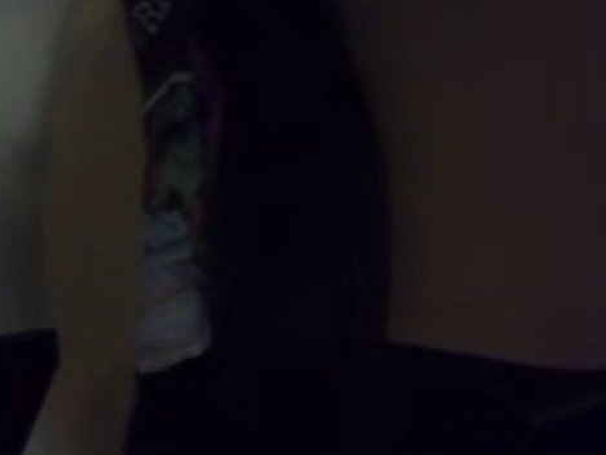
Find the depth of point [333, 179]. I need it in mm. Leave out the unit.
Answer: 215
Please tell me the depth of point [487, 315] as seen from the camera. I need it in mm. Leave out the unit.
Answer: 180
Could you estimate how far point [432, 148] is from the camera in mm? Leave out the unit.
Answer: 207
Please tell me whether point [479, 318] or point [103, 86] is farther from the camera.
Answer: point [103, 86]
